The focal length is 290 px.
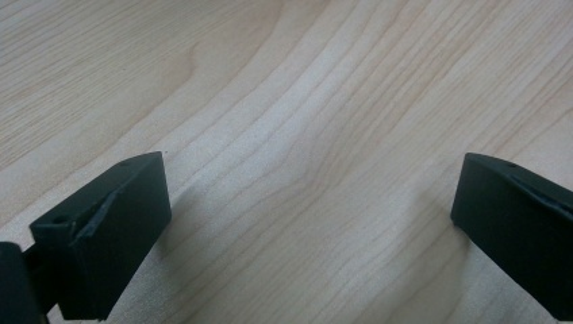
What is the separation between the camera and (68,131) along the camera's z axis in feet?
0.473

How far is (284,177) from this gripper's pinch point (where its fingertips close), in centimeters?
2.9

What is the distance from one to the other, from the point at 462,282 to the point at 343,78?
113 millimetres

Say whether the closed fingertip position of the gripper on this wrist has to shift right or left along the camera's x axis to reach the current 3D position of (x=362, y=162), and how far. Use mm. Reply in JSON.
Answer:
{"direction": "right", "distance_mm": 28}

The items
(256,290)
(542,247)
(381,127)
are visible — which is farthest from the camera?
(381,127)

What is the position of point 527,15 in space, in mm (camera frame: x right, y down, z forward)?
(145, -89, 176)

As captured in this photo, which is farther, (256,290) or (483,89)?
(483,89)

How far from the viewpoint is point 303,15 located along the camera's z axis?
0.558 feet

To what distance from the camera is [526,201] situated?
7.3cm

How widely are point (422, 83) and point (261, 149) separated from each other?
0.310 ft

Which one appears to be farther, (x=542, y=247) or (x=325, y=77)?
(x=325, y=77)

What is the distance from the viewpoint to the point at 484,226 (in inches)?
3.49

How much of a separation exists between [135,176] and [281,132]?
8.1 cm

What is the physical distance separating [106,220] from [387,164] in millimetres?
120

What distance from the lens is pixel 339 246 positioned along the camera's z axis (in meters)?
0.131

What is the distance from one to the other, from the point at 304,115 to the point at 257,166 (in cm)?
3.6

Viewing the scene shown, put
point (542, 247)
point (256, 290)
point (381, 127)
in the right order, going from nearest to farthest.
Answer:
1. point (542, 247)
2. point (256, 290)
3. point (381, 127)

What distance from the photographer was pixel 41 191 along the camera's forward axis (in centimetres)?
13.5

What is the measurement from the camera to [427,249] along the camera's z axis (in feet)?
0.434

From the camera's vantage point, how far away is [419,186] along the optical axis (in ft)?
0.462

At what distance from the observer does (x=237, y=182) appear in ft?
0.455

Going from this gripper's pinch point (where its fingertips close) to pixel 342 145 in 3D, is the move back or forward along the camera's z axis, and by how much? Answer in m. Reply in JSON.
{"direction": "forward", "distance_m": 0.033}

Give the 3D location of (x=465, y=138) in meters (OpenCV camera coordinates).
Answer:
(0.092, -0.012, 0.149)

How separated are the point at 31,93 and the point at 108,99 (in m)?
0.040

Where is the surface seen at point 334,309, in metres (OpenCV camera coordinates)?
(0.020, 0.062, 0.123)

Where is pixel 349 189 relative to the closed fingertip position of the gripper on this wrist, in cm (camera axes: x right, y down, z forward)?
(2.0, 0.6, 2.6)
